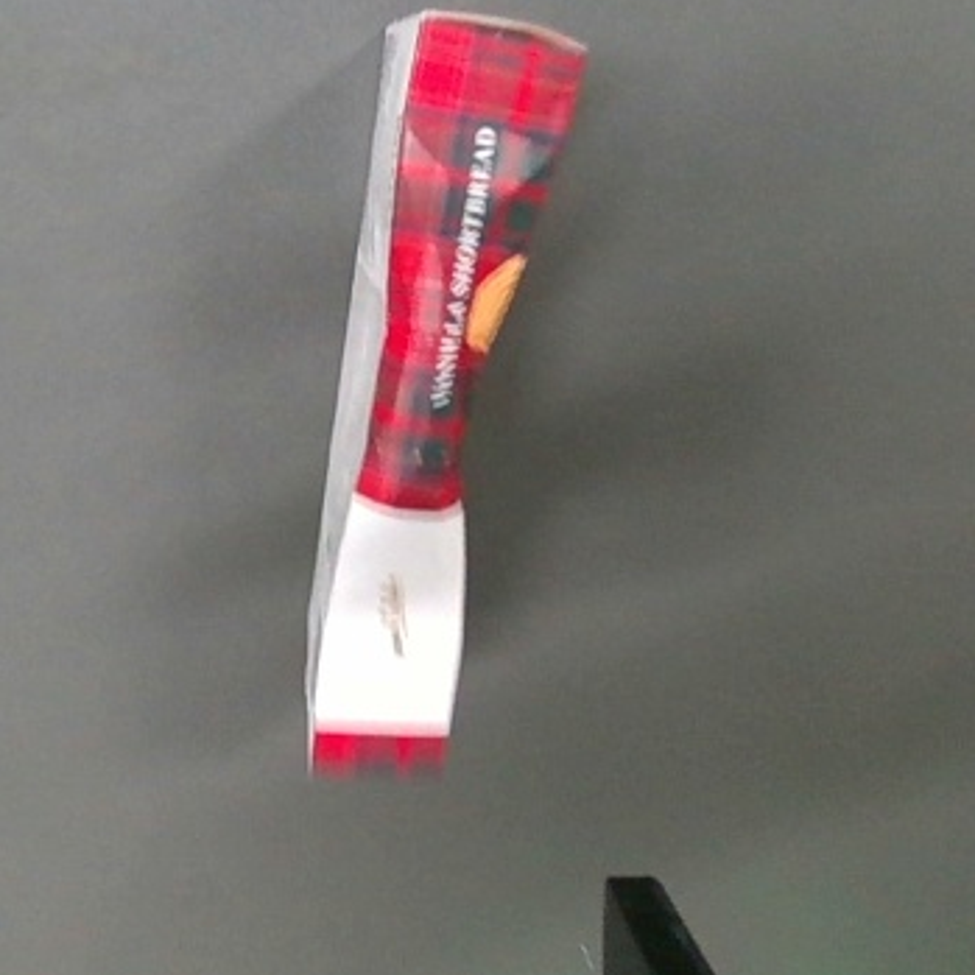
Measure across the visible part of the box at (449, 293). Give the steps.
Actual span ≈ 20.8 cm
Edges: (382, 768), (489, 18)
Apparent span = sqrt((489 - 382)^2 + (768 - 18)^2) = 758 px
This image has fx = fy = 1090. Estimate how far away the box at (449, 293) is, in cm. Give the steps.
Distance = focal length * actual span / apparent span = 1090 * 20.8 / 758 = 29.9 cm
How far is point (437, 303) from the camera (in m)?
0.27
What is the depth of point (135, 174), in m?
0.34
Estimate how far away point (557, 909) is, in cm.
48.5
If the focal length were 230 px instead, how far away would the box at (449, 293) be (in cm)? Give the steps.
Distance = focal length * actual span / apparent span = 230 * 20.8 / 758 = 6.3 cm
